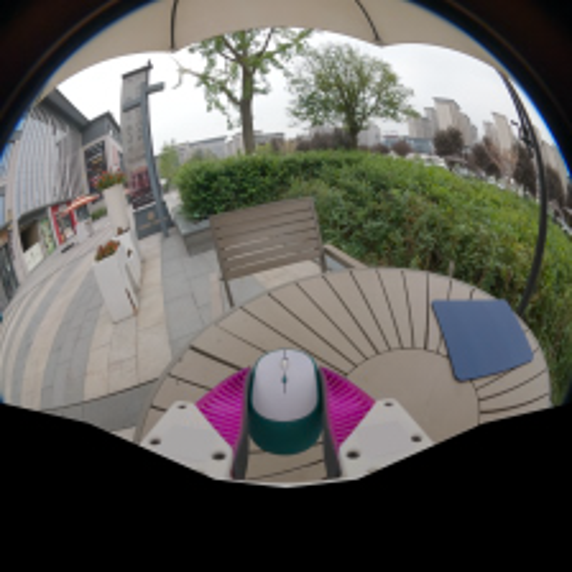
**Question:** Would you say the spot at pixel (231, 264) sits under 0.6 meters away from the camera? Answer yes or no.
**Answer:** No

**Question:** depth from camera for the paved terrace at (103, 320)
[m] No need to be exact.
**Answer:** It's roughly 1.72 meters from the lens.

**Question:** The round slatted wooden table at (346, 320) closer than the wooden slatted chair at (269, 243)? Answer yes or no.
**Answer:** Yes

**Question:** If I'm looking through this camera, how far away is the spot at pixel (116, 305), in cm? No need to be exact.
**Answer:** I'd say 163 centimeters.

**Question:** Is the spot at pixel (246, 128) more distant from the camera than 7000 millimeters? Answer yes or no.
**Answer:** No

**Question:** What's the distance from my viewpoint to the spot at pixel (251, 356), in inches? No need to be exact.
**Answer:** That's 14 inches.

